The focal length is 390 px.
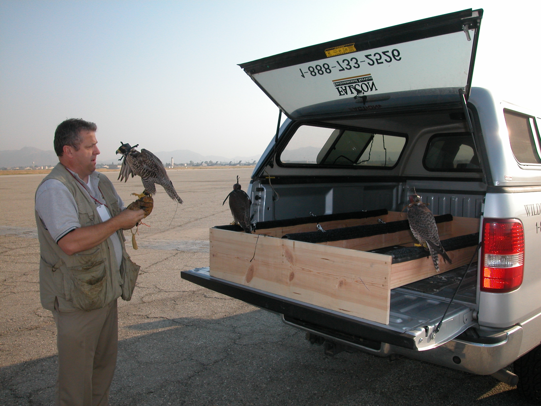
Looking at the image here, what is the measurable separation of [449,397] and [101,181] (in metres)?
3.28

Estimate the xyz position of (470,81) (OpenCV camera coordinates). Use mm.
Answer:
(1367, -831, 2639)

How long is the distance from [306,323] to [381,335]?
768 millimetres

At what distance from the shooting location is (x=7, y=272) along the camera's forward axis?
20.9 ft

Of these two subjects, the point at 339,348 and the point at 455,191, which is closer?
the point at 339,348

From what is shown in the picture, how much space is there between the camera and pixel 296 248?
280 centimetres

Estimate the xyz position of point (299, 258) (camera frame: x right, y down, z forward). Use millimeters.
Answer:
(209, 403, 2799)

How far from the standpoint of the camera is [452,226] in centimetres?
493

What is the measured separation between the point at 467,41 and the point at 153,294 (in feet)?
15.5

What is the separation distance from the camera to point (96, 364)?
2.76 m

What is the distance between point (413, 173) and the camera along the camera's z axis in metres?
6.06

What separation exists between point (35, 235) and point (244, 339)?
24.6 ft

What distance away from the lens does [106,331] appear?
2.74 meters

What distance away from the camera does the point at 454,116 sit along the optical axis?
4.58 meters

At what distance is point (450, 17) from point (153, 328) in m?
4.06

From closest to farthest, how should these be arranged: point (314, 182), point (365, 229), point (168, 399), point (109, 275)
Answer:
point (109, 275) < point (168, 399) < point (365, 229) < point (314, 182)

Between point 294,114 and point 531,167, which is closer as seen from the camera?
point 531,167

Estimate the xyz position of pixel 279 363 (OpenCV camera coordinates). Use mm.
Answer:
(90, 1536, 3701)

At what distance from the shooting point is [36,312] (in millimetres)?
4820

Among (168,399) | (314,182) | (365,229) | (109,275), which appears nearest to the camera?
(109,275)

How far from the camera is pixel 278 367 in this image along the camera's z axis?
362cm

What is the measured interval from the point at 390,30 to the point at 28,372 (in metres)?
4.14

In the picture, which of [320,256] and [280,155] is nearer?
[320,256]
